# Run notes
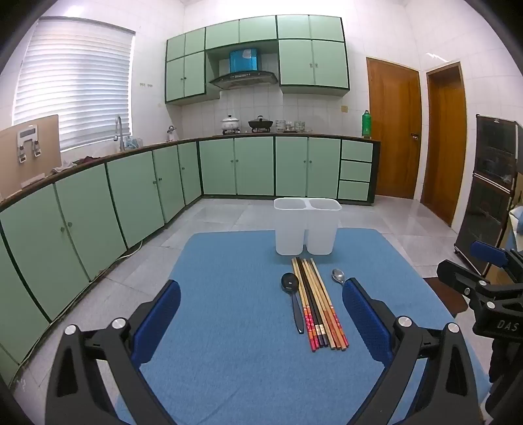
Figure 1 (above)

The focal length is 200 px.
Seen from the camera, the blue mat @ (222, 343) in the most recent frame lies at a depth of 265mm.
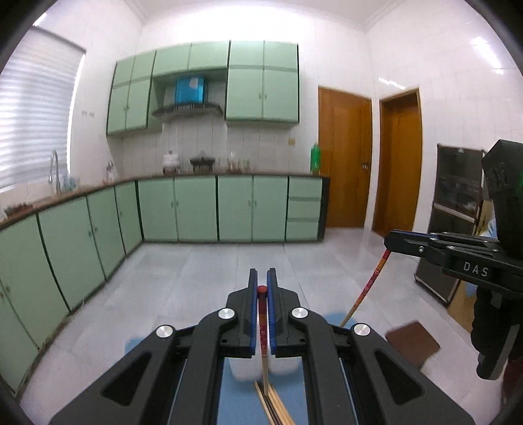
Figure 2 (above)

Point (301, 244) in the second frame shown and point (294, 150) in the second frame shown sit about 1184mm from each other.
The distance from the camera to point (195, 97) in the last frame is 1860mm.
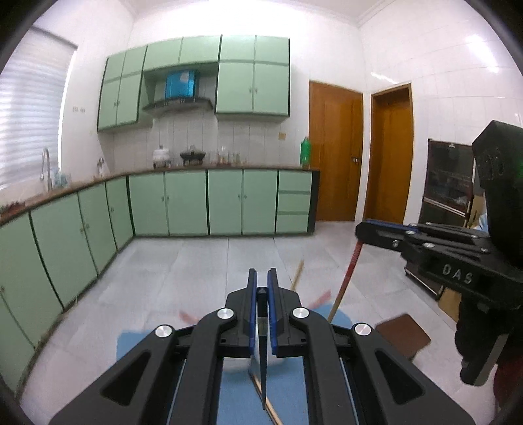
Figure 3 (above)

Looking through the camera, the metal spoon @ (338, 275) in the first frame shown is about 377mm away.
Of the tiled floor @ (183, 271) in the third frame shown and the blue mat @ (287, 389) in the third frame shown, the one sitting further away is the tiled floor.
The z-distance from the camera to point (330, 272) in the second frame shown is 1649mm.
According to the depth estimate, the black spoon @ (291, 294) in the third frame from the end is 360mm from the camera.
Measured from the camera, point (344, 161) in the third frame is 2581mm away.
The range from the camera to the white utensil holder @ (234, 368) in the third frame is 328mm.
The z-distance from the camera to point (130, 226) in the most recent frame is 1930mm.
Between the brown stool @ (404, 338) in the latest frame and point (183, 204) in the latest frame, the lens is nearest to the brown stool @ (404, 338) in the latest frame.
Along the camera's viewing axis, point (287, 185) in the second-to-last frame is 2018mm out.
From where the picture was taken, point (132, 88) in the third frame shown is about 1538mm away.
